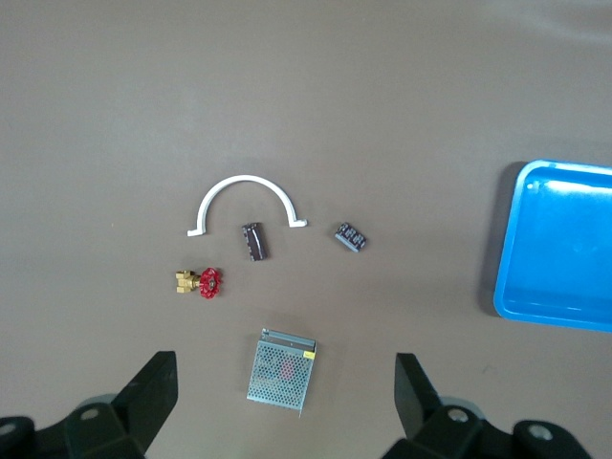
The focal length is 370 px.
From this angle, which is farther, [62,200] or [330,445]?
[330,445]

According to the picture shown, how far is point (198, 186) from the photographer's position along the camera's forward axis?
632 mm

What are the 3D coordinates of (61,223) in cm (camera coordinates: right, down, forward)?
(-43.8, -1.8, 65.0)

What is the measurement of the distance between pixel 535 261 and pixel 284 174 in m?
0.45

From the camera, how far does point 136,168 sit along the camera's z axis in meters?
0.63

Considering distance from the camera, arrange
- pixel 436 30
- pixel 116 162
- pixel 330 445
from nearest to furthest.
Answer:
pixel 436 30
pixel 116 162
pixel 330 445

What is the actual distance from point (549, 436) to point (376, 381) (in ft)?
2.02

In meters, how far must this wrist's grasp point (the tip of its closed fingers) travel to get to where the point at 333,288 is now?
0.49

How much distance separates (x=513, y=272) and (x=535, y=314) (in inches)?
2.98

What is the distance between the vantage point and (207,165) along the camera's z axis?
24.69 inches

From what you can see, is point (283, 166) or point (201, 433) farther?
point (201, 433)

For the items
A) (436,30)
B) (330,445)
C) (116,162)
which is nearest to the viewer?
(436,30)

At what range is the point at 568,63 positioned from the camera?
0.58 m

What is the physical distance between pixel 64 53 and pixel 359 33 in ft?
1.60

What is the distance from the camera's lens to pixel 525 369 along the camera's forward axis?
25.69 inches

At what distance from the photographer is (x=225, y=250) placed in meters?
0.65

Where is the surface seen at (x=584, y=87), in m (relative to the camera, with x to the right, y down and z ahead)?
(0.441, -0.234, 0.588)

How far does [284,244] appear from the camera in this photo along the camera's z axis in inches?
25.19

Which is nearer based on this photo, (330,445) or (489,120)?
(489,120)

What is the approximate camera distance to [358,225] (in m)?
0.63

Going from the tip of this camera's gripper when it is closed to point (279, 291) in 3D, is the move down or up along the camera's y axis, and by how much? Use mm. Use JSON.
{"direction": "down", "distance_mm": 39}

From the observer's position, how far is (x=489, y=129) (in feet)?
1.97

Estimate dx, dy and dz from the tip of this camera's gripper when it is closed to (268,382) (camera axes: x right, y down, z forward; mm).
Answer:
(-61, 200, 485)

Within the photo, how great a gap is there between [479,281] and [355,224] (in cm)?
23.7

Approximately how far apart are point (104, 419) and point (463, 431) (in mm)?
98

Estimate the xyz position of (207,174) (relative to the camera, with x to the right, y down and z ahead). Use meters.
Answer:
(-0.172, -0.100, 0.629)

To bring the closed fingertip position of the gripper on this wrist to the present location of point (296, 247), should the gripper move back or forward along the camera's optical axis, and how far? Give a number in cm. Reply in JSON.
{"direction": "forward", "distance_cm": 47.5}
